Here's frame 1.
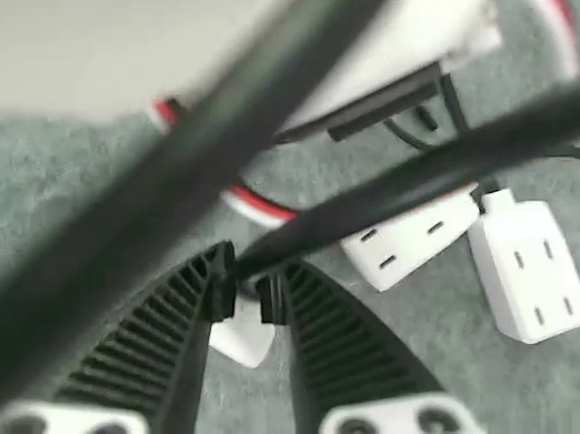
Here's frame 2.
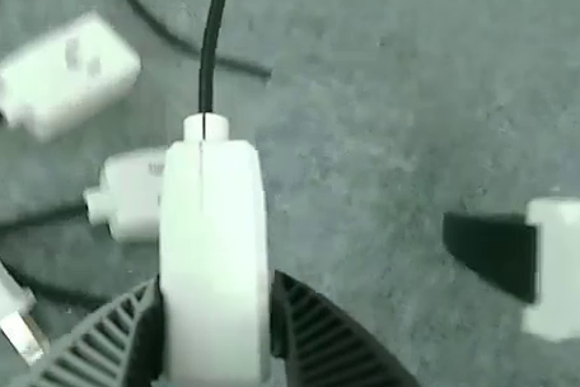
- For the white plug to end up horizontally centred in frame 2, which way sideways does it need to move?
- Right.
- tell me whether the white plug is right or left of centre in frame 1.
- Right.
